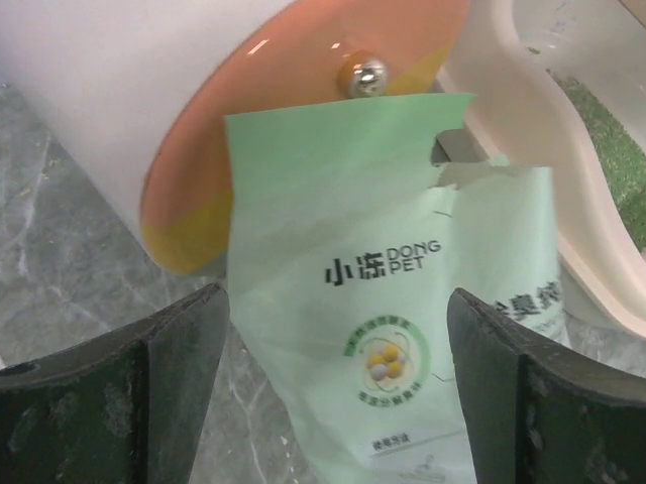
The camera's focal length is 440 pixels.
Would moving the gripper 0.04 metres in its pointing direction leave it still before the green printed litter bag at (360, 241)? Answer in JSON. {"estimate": true}
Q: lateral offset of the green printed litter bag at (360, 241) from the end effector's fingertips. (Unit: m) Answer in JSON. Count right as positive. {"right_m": 0.008}
